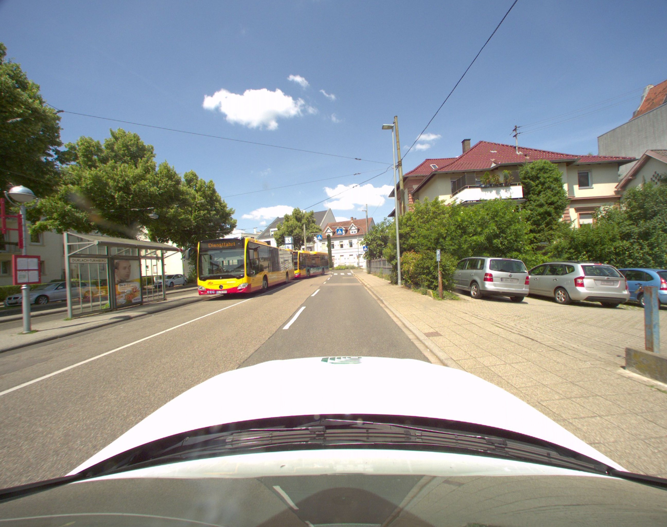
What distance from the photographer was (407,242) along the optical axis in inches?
547

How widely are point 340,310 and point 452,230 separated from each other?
8341 millimetres

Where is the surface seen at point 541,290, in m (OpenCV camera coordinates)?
(8.73, 1.21, 10.74)

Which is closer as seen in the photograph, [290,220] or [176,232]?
[176,232]

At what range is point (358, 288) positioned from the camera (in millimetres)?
15102

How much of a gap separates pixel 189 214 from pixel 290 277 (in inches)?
724

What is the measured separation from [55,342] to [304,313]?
19.5 ft

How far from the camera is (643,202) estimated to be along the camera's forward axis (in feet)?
44.7

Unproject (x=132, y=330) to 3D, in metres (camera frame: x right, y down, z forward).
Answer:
(-5.45, 1.78, 6.62)

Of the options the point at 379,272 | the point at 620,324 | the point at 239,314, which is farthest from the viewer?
the point at 379,272

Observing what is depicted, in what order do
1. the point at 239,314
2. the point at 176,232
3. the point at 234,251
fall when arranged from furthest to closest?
the point at 176,232
the point at 234,251
the point at 239,314

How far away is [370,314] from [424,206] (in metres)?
8.63

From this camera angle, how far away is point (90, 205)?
2157cm

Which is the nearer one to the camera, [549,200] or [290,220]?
[549,200]

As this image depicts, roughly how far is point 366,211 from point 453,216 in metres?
22.7

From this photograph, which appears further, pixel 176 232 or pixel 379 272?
pixel 176 232

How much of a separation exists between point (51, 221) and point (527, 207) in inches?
1280

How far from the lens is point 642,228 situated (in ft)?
41.9

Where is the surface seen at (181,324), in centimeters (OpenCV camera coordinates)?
(-446, 174, 711)

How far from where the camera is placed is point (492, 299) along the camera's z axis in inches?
377

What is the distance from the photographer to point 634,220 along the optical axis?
46.8 ft

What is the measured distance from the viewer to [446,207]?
14237mm

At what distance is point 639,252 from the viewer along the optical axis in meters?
12.9
